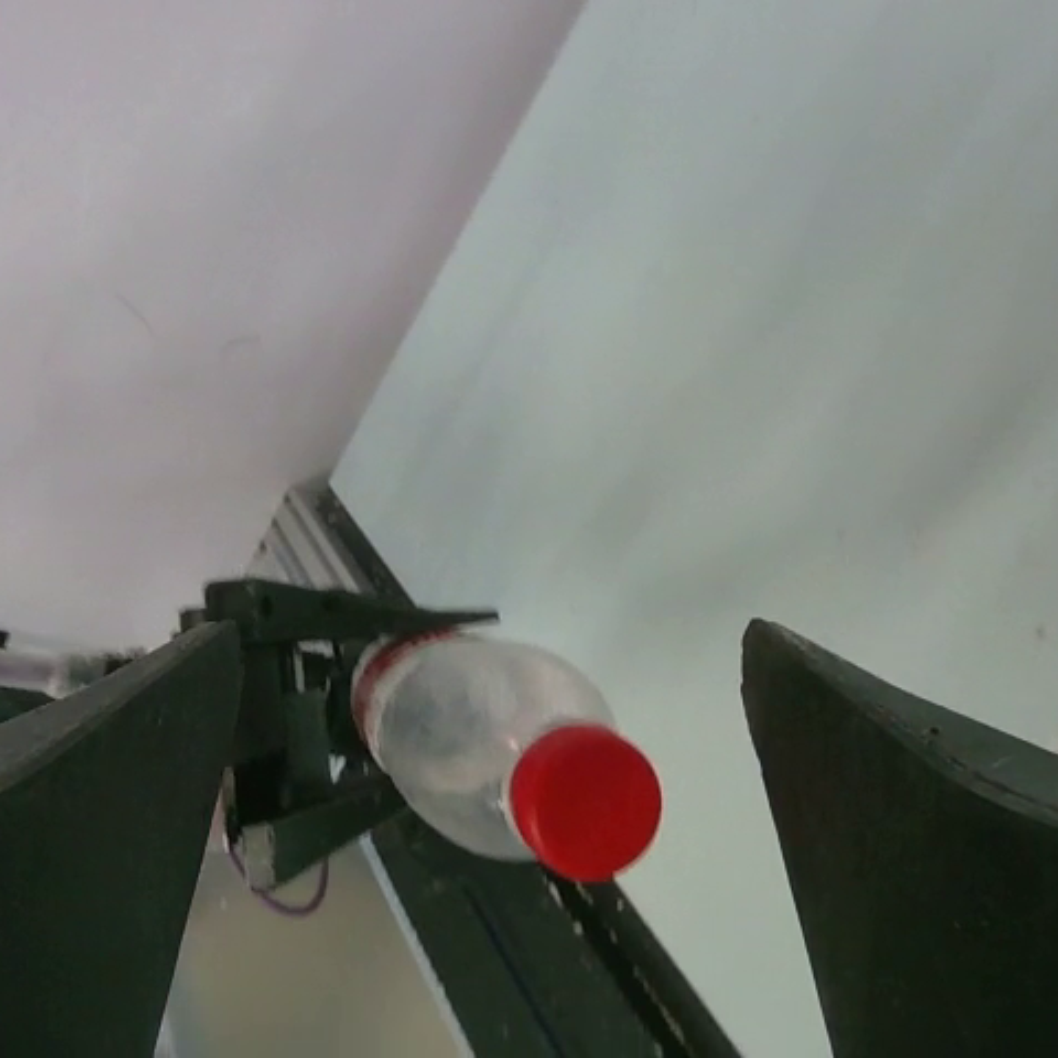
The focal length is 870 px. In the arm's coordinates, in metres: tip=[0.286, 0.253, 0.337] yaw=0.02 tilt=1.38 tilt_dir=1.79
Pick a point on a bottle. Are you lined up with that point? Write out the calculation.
Bottle: pixel (494, 737)
Spot straight below the gripper: (1049, 790)
Error right in the picture ≈ -0.069 m
Error up in the picture ≈ 0.000 m
Picture right, in the arm's axes = (cos(yaw), sin(yaw)) = (cos(0.02), sin(0.02)) = (1.000, 0.020)
Picture up, in the arm's axes = (-sin(yaw), cos(yaw)) = (-0.020, 1.000)
Move = error right × picture right + error up × picture up = -0.069 × (1.000, 0.020) + 0.000 × (-0.020, 1.000) = (-0.069, -0.001) m
New position = tip + move = (0.286, 0.253) + (-0.069, -0.001) = (0.217, 0.252) m
Length of the move = √((-0.069)² + (-0.001)²) = 0.069 m
Lined up (within 0.02 m)? 0.069 ≥ 0.02, so no
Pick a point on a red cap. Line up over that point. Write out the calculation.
Red cap: pixel (583, 792)
Spot straight below the gripper: (1049, 790)
Error right in the picture ≈ -0.018 m
Error up in the picture ≈ -0.021 m
Picture right, in the arm's axes = (cos(yaw), sin(yaw)) = (cos(0.02), sin(0.02)) = (1.000, 0.020)
Picture up, in the arm's axes = (-sin(yaw), cos(yaw)) = (-0.020, 1.000)
Move = error right × picture right + error up × picture up = -0.018 × (1.000, 0.020) + (-0.021) × (-0.020, 1.000) = (-0.018, -0.021) m
New position = tip + move = (0.286, 0.253) + (-0.018, -0.021) = (0.268, 0.232) m
Length of the move = √((-0.018)² + (-0.021)²) = 0.028 m
Already lined up (within 0.02 m)? 0.028 ≥ 0.02, so no
